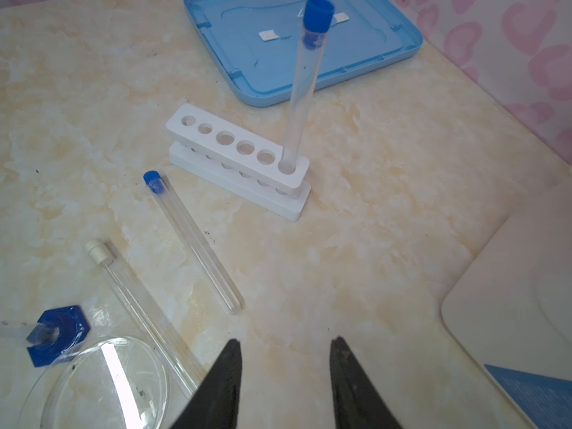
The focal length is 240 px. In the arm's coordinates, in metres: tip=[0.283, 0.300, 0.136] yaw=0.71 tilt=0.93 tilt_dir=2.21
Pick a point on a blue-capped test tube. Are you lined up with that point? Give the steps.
Blue-capped test tube: pixel (309, 47)
Spot straight below the gripper: (268, 346)
Gap right in the image ≈ 0.014 m
Gap up in the image ≈ 0.146 m
Image right, in the arm's axes = (cos(yaw), sin(yaw)) = (cos(0.71), sin(0.71)) = (0.758, 0.652)
Image up, in the arm's axes = (-sin(yaw), cos(yaw)) = (-0.652, 0.758)
Move = gap right × image right + gap up × image up = 0.014 × (0.758, 0.652) + 0.146 × (-0.652, 0.758) = (-0.085, 0.120) m
New position = tip + move = (0.283, 0.300) + (-0.085, 0.120) = (0.198, 0.420) m
Length of the move = √((-0.085)² + 0.120²) = 0.147 m
Lined up (within 0.02 m)? 0.147 ≥ 0.02, so no
